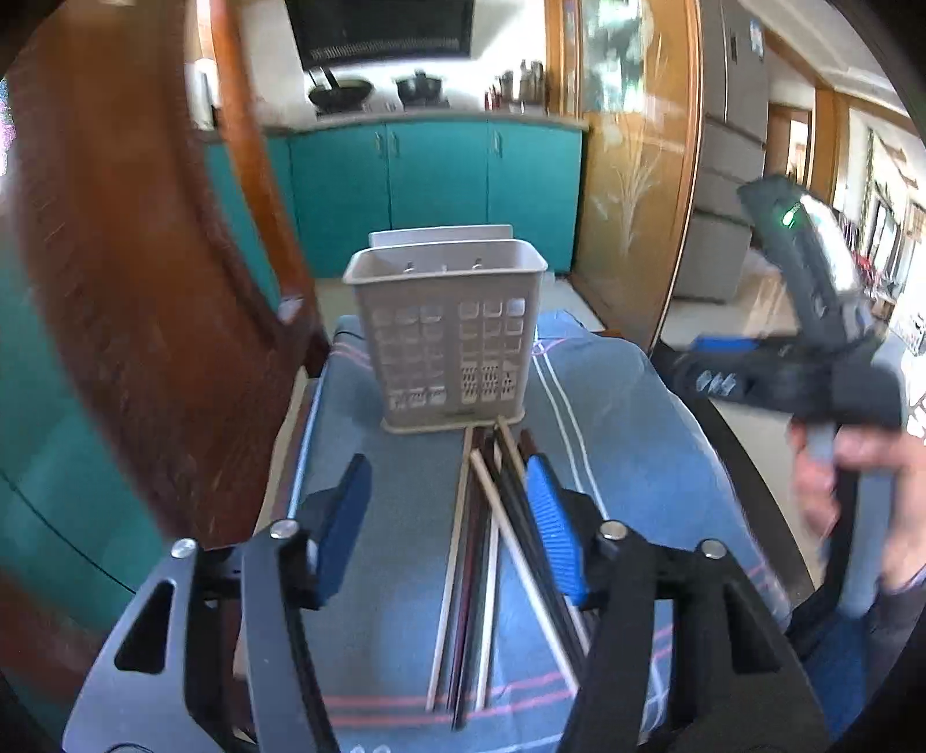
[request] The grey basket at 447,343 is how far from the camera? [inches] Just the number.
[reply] 9.8
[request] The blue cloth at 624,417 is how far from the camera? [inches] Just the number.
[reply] 12.8
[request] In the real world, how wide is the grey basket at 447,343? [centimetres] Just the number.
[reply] 12.1
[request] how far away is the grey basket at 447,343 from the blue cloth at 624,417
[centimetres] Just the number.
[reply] 20.6
